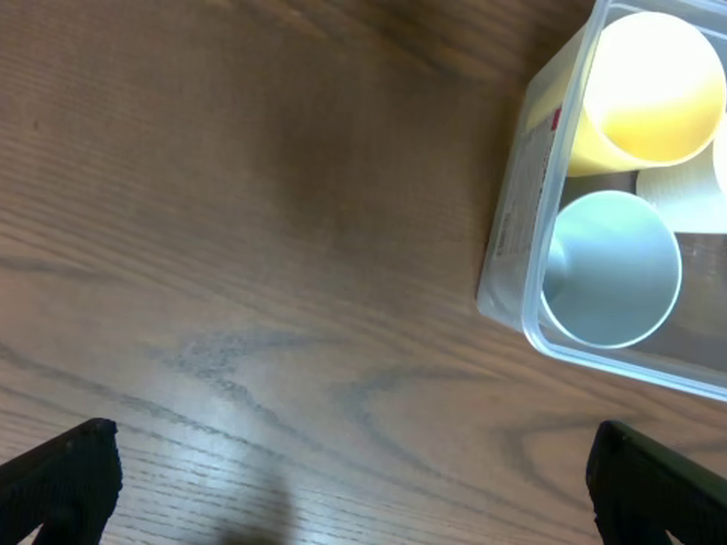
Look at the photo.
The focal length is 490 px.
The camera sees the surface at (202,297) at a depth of 29.9 cm.
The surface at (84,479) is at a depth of 8.4 cm.
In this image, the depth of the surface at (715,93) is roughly 25.0 cm.
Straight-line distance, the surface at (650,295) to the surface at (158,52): 31.1 cm.
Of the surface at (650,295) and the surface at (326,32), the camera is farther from the surface at (326,32).
